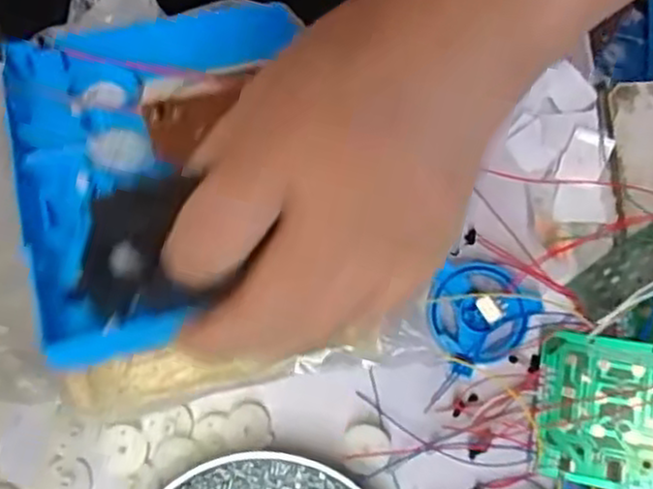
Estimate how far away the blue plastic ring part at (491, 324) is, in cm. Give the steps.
Opposite edges: (426, 312), (543, 312)
True span: about 5.7 cm
Span in pixels = 543 - 426 = 117 px
Focal length: about 730 px
Distance from the camera = focal length * true span / span in pixels = 730 * 5.7 / 117 = 35.6 cm
